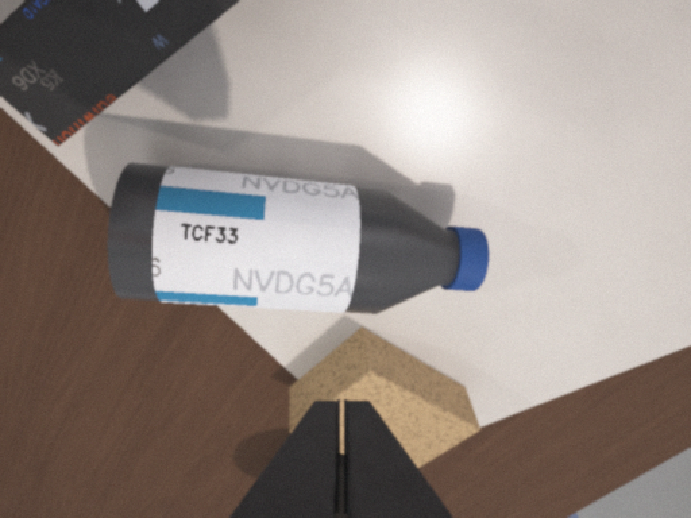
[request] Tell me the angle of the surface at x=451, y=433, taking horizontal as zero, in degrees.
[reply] 0
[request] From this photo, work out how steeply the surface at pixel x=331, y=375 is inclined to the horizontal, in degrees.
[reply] 90
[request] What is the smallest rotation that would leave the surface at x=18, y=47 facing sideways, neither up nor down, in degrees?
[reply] 90
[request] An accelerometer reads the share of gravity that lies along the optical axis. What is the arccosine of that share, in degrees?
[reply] 38
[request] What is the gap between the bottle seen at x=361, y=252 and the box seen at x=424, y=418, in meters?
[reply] 0.048
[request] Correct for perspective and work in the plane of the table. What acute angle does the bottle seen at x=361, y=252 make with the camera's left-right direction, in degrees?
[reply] 10
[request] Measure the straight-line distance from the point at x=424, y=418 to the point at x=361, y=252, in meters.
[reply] 0.150
